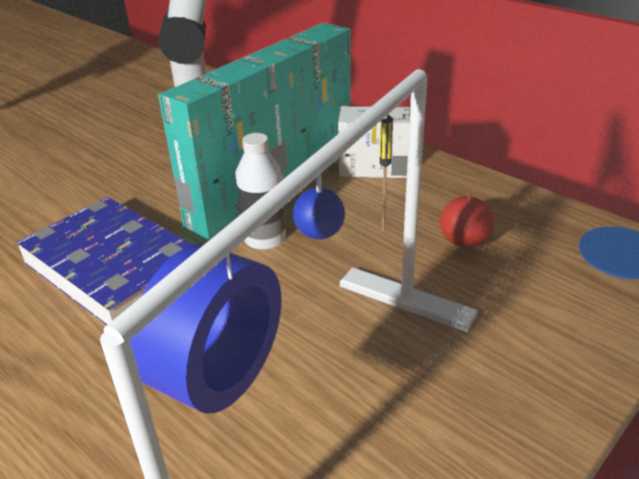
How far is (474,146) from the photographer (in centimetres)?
143.6

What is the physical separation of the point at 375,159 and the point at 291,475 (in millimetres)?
522

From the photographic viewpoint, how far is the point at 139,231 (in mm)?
838

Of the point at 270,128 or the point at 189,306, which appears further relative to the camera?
the point at 270,128

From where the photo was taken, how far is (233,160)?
848 millimetres

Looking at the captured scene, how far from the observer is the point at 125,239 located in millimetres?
823

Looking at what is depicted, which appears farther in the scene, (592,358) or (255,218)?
(592,358)

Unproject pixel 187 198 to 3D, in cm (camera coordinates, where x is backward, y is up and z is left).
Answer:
(-85.1, 5.4, 17.3)

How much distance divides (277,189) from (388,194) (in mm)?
532

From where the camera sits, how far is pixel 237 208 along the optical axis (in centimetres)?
88.9

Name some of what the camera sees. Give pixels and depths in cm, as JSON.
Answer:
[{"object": "bottle", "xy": [256, 185], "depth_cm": 79.4}, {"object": "ball", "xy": [319, 214], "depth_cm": 48.0}, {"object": "screwdriver", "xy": [385, 155], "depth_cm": 57.4}]

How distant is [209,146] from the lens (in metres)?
0.81

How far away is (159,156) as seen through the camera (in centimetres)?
106.6

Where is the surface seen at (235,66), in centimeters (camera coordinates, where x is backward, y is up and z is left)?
(-84.2, 22.4, 10.9)

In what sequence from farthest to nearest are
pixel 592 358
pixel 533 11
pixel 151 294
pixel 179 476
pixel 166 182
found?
1. pixel 533 11
2. pixel 166 182
3. pixel 592 358
4. pixel 179 476
5. pixel 151 294

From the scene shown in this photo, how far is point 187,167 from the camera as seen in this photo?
0.81m

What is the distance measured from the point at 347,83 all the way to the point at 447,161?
197 mm

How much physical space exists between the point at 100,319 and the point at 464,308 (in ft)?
1.36
